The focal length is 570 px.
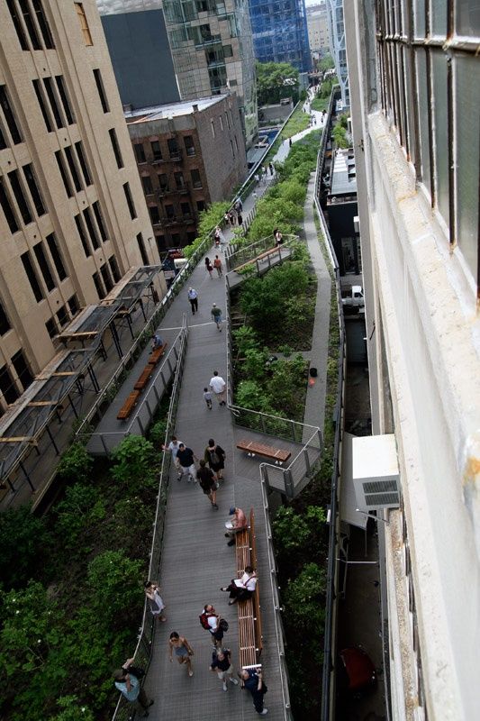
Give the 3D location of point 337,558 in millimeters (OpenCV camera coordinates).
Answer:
(2562, 5206, 15086)

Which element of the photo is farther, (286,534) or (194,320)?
(194,320)

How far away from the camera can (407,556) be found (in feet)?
17.1

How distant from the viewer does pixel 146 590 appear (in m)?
11.7

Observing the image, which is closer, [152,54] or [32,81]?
[32,81]

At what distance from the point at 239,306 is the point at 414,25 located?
2625 cm

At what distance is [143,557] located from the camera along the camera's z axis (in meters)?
15.6

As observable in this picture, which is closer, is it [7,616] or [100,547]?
[7,616]

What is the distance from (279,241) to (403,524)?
27322mm

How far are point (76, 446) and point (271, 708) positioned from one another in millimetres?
11375

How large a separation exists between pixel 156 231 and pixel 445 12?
176 feet

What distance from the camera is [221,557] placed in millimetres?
13320

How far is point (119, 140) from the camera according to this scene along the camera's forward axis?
30.8 meters

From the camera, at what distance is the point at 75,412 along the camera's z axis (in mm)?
20625

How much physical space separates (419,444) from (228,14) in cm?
6820

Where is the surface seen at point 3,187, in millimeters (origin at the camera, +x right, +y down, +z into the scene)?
(-8632, -6285, 20875)

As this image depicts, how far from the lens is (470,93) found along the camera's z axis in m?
1.89

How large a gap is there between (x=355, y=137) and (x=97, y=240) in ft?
64.5

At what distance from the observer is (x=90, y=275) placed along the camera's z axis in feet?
87.1

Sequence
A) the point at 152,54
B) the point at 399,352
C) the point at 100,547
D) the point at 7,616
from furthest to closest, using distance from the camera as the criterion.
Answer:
1. the point at 152,54
2. the point at 100,547
3. the point at 7,616
4. the point at 399,352

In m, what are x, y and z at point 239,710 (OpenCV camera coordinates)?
(-0.02, 6.19, 10.14)

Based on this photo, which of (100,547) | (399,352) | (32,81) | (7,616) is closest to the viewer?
(399,352)

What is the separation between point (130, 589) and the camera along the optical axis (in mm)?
13781
